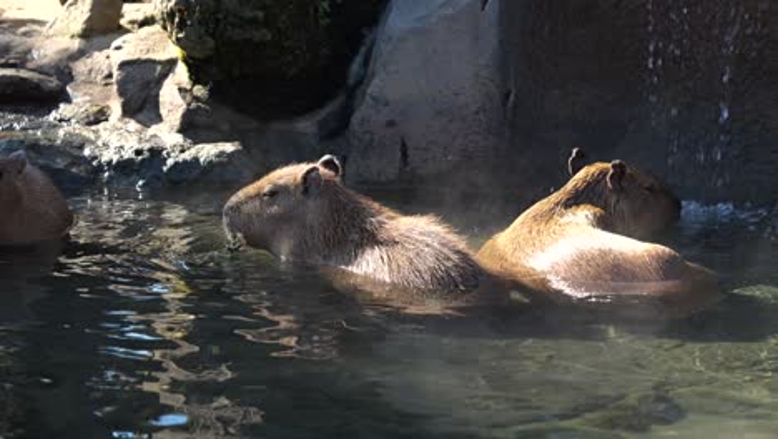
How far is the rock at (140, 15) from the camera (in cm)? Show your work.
Endpoints: (120, 19), (156, 19)
Physical size ≈ 31.4 cm
Apparent size = 156 - 120 = 36 px
Focal length ≈ 1270 px
Distance from the camera = focal length * physical size / apparent size = 1270 * 31.4 / 36 = 1107.7 cm
